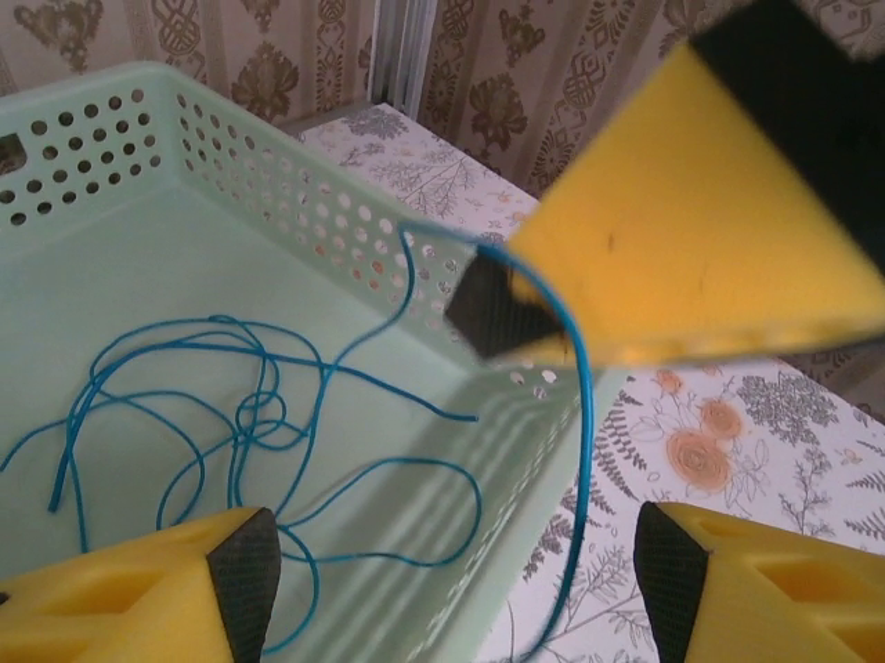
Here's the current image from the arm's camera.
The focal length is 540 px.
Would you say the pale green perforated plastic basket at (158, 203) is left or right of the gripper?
I'd say left.
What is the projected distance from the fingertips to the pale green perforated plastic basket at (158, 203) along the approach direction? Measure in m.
Close to 0.294m.
